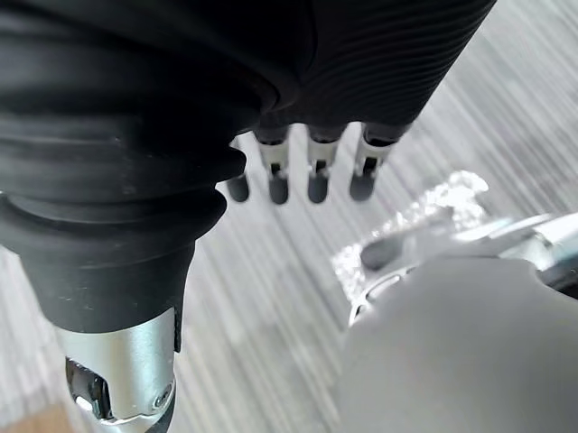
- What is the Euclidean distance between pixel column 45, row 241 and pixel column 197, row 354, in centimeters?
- Roughly 60.8 centimeters in a straight line.
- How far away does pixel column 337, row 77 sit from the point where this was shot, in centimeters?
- Depth: 6.9 centimeters.
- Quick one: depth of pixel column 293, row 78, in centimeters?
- Approximately 6.3 centimeters.
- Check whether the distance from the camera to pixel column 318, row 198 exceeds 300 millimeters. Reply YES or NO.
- NO
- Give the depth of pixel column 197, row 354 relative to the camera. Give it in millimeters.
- About 581 millimeters.
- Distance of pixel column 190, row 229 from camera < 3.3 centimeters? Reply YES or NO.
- NO
